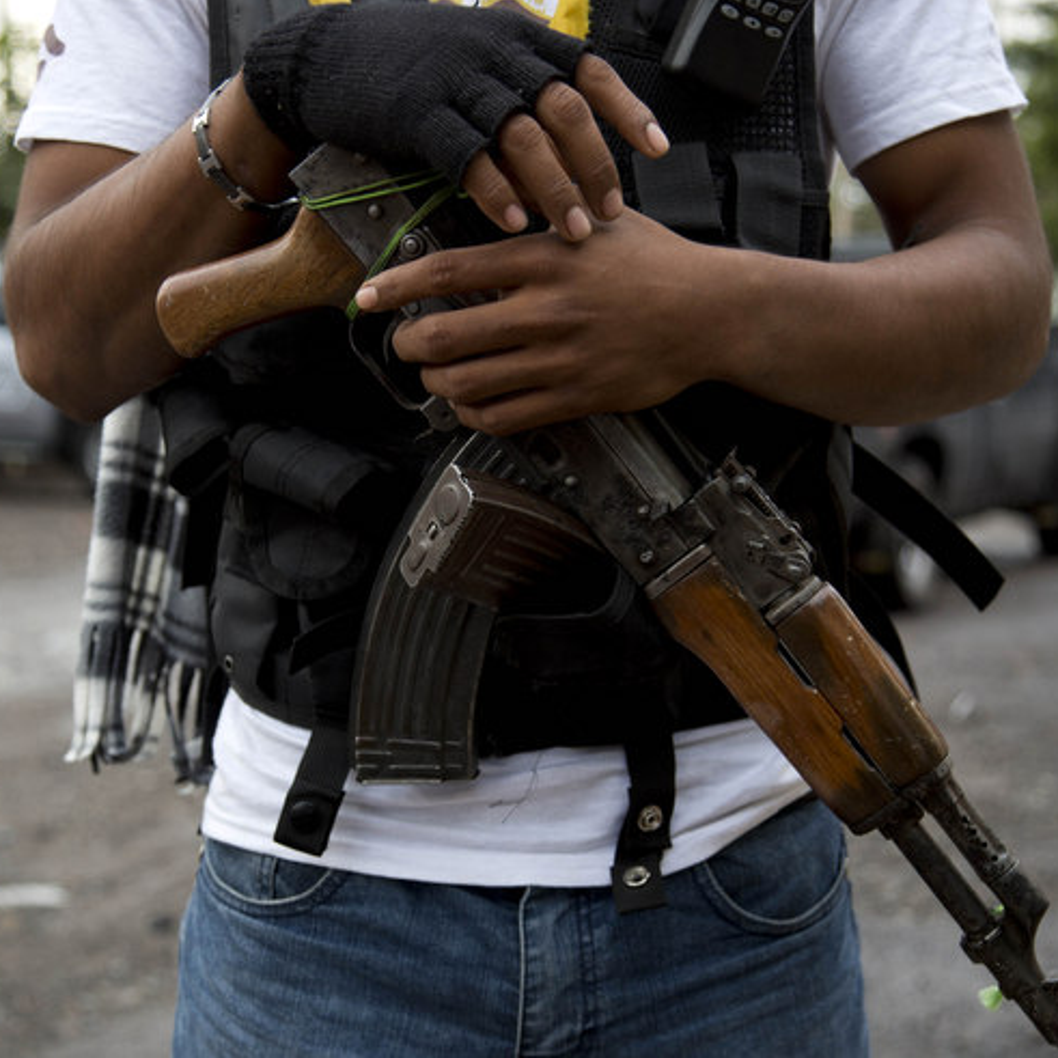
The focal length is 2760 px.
Q1. Depth of the ak-47 rifle seen at [684, 578] from the viewer?
Options: 8.3 feet | 4.9 feet | 24.7 feet | 14.4 feet
A1. 4.9 feet

Q2. What's the as-the-crow-flies distance from the black fingerless glove seen at [401, 78] to the ak-47 rifle seen at [684, 578]?
Options: 2.6 feet | 1.0 feet | 1.6 feet
A2. 1.0 feet

Q3. The plaid scarf seen at [141, 608] is how far from the camera?
Options: 12.3 feet | 6.0 feet | 25.2 feet | 51.5 feet
A3. 6.0 feet

Q4. Can you tell how far the point at [317, 404] is from the camera?
Options: 9.9 feet | 36.8 feet | 5.1 feet | 19.1 feet
A4. 5.1 feet

Q5. I need the actual distance from the plaid scarf seen at [141, 608] to the beaded bracelet seen at [220, 173], not the on-screen one.
Options: 1.5 feet | 0.3 feet | 0.5 feet | 0.9 feet
A5. 1.5 feet

Q6. the camera and the beaded bracelet seen at [220, 173] less than 2 feet apart?
Options: No | Yes
A6. No

